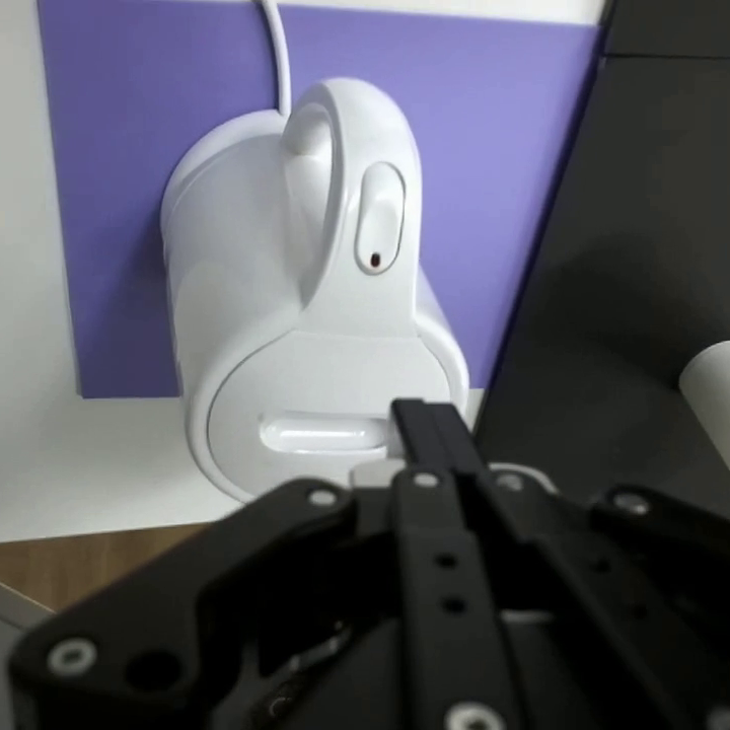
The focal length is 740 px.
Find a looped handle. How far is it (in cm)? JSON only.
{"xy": [345, 125], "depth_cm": 26.8}
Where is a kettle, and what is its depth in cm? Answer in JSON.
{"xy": [313, 338], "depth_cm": 28.1}
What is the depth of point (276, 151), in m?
0.376
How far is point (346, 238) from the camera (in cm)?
26.1
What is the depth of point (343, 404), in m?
0.305
